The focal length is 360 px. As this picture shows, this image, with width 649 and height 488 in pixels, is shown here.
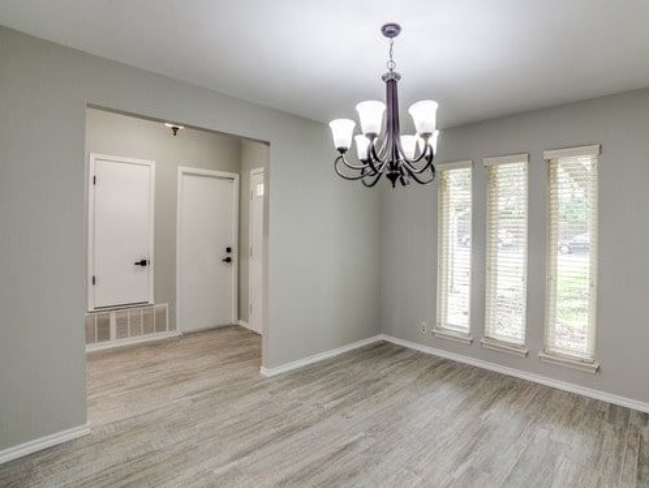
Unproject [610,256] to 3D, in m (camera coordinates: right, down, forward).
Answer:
(2.43, 0.10, 2.87)

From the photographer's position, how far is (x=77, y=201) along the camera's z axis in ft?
8.56

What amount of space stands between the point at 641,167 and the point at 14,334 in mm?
4620

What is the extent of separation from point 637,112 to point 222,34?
3.23m

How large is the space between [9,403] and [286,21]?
2.83 meters

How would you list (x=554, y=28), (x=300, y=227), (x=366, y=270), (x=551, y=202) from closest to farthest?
(x=554, y=28) < (x=551, y=202) < (x=300, y=227) < (x=366, y=270)

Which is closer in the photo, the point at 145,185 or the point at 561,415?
the point at 561,415

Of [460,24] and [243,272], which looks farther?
[243,272]

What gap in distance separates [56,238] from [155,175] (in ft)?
7.93

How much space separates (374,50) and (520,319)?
2.84 m

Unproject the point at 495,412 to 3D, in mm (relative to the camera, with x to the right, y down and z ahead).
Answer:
(1372, 1339, 2812)

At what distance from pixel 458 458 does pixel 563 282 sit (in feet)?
6.32

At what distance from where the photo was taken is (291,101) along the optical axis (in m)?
3.36

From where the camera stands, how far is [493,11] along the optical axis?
6.03ft

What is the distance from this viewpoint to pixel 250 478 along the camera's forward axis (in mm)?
2171

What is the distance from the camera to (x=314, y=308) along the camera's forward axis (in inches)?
159

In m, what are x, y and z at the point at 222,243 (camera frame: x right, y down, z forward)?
(-1.45, -0.02, 5.38)

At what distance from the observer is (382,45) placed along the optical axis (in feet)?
7.35

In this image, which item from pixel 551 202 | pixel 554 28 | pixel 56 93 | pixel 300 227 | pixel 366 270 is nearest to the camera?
pixel 554 28

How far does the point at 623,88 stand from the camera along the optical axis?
271cm

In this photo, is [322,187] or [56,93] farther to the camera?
[322,187]

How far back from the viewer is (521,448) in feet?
7.68

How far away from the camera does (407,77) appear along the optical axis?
2.72 meters
